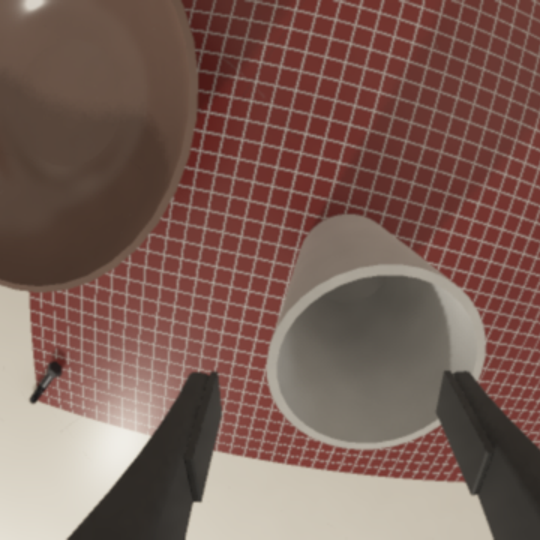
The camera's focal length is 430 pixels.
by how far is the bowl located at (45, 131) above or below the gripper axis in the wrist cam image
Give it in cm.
up 7.7

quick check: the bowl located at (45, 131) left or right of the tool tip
left

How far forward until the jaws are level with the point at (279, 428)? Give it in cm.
11.3

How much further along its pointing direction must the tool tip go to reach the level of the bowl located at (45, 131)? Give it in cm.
10.0

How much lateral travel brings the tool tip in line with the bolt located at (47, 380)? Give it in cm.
left 17.0

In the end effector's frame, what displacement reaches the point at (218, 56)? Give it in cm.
left 4.6, up 10.5, forward 10.3

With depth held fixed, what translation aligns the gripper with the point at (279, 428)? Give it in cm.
left 2.1, down 10.7

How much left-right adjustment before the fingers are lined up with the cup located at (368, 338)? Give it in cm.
right 2.2

